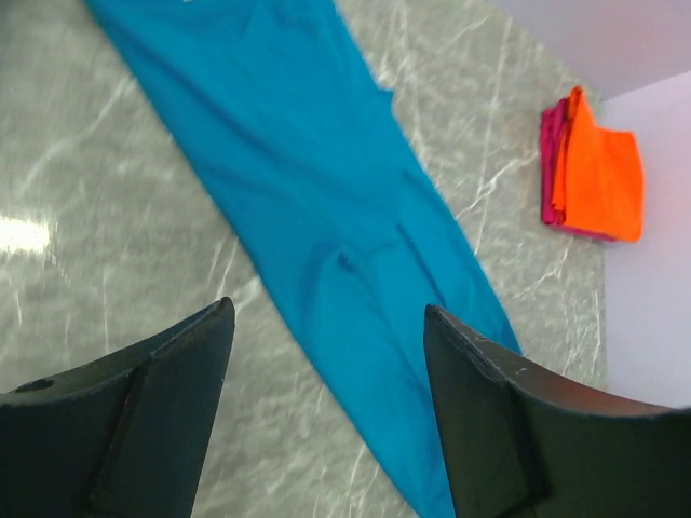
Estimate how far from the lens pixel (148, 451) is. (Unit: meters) About 0.088 meters from the camera.
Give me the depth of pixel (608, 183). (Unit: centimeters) It's about 68.9 centimeters away.
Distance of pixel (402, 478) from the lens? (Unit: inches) 17.2 inches or so.
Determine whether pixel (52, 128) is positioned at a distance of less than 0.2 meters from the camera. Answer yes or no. No
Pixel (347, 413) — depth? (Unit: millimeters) Around 401 millimeters.
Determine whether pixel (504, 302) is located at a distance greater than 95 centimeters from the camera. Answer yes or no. No
